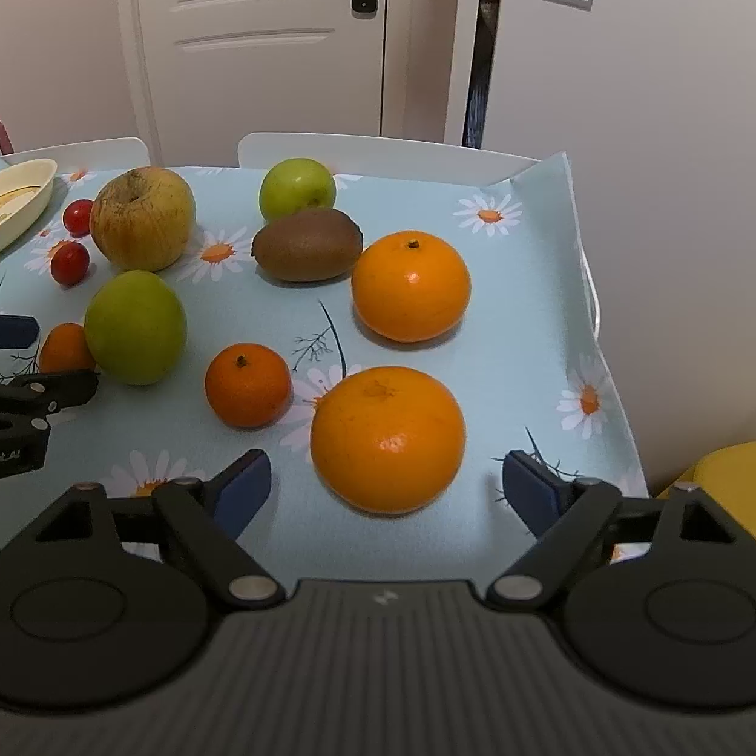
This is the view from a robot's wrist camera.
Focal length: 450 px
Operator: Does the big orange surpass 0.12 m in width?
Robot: no
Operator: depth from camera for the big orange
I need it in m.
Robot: 0.153 m
